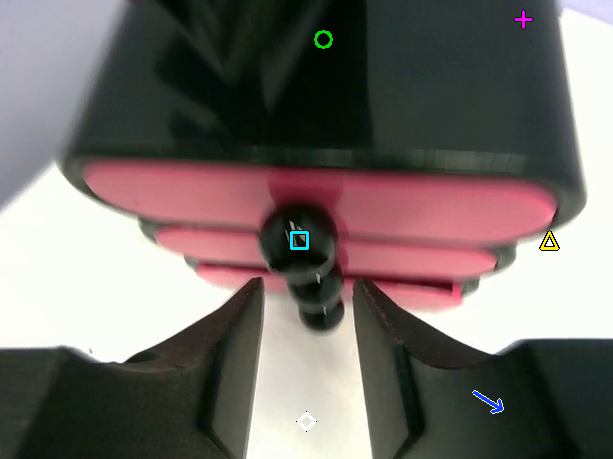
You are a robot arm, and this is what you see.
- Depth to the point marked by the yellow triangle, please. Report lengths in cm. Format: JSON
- {"value_cm": 28.5}
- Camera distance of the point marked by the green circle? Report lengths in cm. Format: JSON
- {"value_cm": 13.3}
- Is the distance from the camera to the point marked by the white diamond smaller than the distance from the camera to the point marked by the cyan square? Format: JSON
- {"value": false}
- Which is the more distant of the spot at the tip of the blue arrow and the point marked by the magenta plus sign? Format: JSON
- {"value": "point marked by the magenta plus sign"}
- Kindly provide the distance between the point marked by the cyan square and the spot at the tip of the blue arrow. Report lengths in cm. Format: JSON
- {"value_cm": 9.9}
